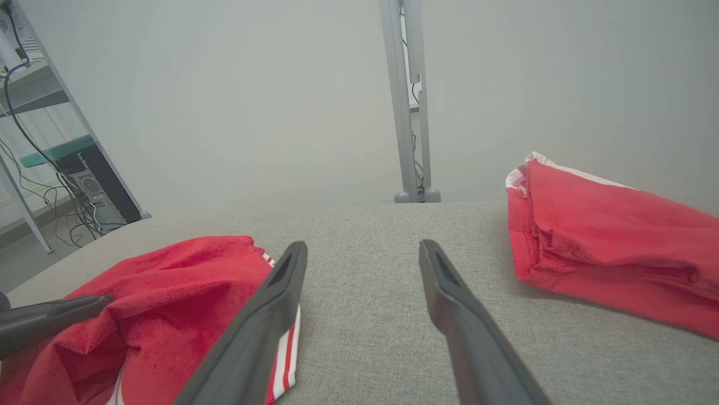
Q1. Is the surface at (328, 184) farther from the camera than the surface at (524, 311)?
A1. Yes

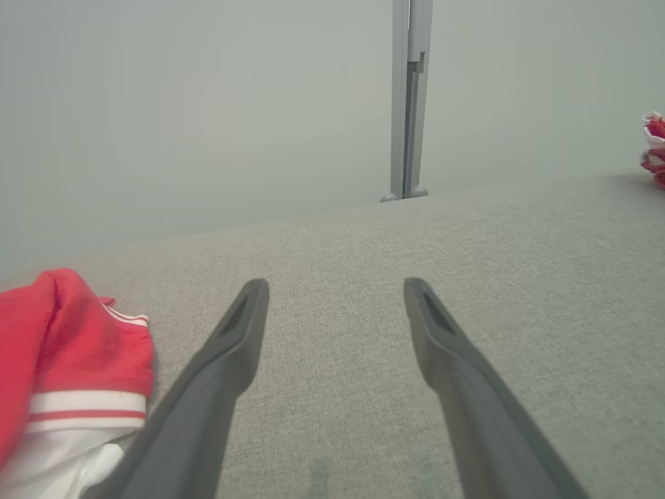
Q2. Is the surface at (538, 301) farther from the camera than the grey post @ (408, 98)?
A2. No

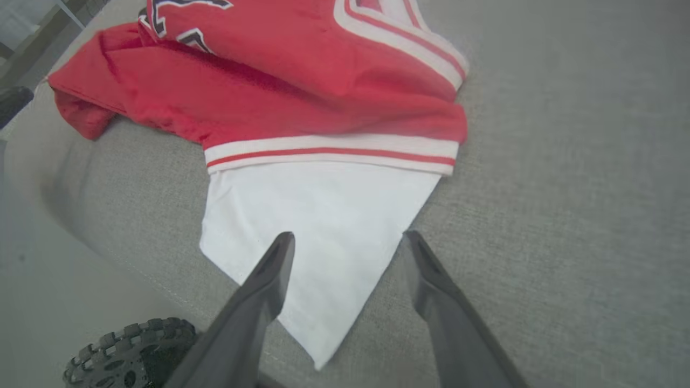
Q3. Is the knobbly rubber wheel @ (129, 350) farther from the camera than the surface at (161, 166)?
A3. Yes

